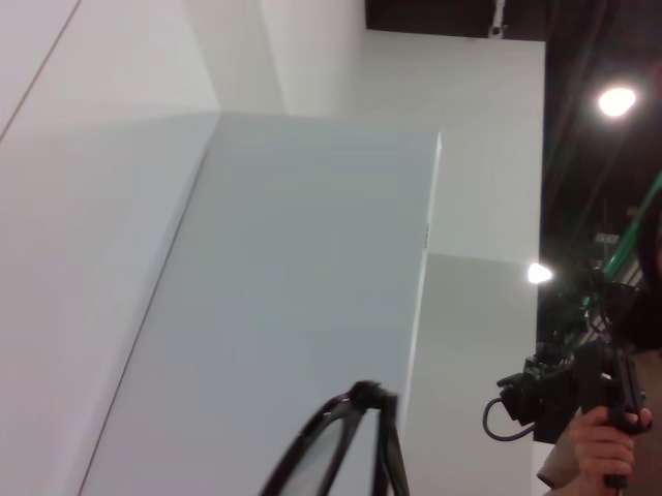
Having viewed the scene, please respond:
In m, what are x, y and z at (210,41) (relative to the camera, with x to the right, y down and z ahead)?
(-0.195, -0.359, 1.088)

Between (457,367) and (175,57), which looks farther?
(457,367)

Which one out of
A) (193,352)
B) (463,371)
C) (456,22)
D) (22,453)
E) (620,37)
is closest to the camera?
(22,453)

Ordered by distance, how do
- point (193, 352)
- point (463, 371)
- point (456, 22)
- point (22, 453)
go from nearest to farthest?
point (22, 453) < point (193, 352) < point (463, 371) < point (456, 22)

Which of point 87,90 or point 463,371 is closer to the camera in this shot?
point 87,90

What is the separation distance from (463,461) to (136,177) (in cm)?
122.6

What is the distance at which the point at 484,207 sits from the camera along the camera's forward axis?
2.082 m

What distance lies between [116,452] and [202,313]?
0.665 ft

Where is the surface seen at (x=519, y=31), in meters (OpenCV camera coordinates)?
(0.795, -0.894, 2.587)

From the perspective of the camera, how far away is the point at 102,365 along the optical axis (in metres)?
0.787

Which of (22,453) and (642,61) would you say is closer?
(22,453)

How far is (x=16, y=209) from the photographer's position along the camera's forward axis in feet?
1.997

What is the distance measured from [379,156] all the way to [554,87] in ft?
9.957

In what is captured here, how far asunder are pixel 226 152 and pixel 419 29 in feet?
5.892

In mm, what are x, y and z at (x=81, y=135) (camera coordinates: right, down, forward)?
(-265, -126, 693)

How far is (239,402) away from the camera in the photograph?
803mm

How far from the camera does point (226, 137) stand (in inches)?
40.09

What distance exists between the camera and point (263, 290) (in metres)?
0.879

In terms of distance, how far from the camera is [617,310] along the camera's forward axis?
1200 mm

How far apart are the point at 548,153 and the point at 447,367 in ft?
8.699

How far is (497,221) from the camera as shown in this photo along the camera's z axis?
205.2 centimetres

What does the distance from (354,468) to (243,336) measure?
0.224 m

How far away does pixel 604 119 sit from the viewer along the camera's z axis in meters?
3.691
